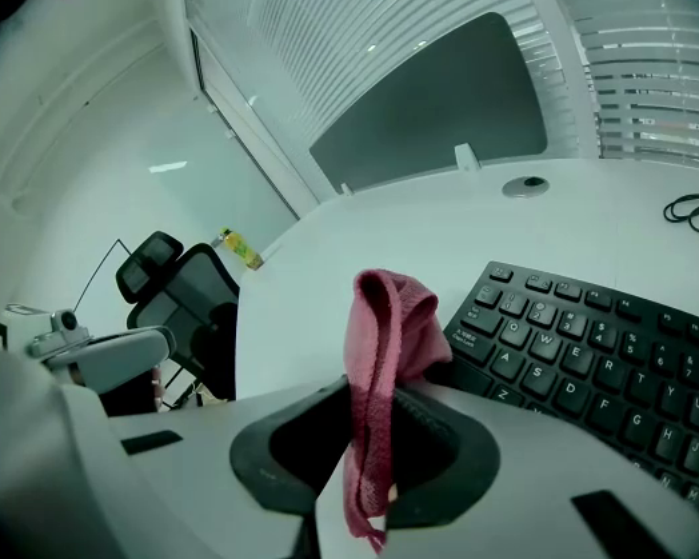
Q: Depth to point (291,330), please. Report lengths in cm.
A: 29.7
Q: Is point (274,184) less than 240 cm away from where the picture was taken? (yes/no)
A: Yes
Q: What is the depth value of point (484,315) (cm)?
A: 11.5
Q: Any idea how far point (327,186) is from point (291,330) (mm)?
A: 871
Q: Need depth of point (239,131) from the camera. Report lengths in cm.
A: 156.1
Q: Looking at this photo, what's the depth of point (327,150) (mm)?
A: 675
